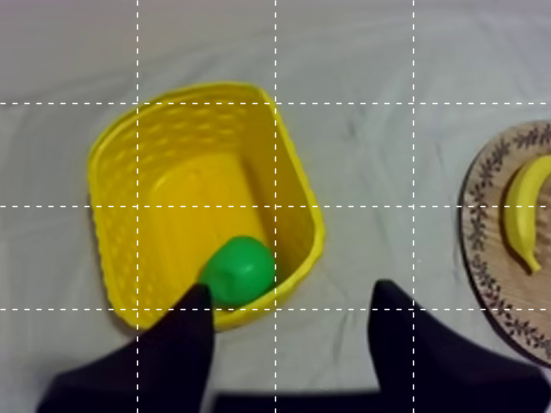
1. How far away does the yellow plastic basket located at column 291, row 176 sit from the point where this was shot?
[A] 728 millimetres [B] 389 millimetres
[B]
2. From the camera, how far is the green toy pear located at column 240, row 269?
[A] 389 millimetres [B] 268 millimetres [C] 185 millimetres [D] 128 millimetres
[A]
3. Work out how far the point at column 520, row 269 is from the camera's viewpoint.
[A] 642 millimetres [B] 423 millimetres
[B]
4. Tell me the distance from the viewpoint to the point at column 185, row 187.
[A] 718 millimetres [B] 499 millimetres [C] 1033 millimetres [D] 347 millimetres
[B]
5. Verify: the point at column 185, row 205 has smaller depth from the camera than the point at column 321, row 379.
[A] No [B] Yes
[A]
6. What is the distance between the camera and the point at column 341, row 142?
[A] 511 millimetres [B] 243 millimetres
[A]
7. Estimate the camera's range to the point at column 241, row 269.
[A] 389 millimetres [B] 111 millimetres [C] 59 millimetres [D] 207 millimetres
[A]
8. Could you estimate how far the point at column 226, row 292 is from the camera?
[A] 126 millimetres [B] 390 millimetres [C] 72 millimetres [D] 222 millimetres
[B]
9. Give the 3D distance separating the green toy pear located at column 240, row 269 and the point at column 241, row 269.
1 millimetre
